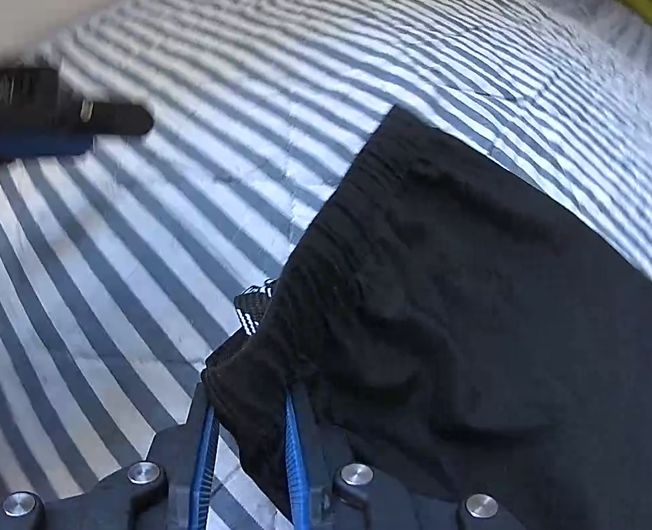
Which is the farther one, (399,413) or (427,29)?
(427,29)

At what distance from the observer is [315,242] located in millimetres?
170

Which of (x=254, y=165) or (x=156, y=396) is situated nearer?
(x=156, y=396)

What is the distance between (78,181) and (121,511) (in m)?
0.234

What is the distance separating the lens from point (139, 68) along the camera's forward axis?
11.66 inches

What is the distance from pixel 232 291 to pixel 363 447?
0.098 metres

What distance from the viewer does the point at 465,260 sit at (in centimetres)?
20.8

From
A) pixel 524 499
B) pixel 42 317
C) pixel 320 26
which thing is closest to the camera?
pixel 524 499

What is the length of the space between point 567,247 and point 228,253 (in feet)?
0.674

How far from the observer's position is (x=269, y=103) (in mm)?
276

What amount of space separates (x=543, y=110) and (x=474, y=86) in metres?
0.073

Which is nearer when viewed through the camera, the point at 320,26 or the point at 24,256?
the point at 24,256

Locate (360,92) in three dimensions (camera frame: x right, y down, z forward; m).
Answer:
(0.031, -0.131, 0.294)

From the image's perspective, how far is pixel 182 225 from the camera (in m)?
0.215

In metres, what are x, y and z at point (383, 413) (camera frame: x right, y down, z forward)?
(0.025, 0.060, 0.160)

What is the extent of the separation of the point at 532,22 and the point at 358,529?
648 millimetres

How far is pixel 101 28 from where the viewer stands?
0.342 meters

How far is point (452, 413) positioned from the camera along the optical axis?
16.2 cm

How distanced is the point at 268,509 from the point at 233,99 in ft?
0.858

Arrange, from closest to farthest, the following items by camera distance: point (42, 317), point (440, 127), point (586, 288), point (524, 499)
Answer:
point (524, 499) < point (42, 317) < point (586, 288) < point (440, 127)

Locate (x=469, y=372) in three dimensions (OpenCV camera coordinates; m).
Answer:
(0.066, 0.046, 0.172)

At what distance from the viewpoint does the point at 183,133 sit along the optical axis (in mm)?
253

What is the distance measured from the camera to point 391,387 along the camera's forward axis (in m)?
0.164
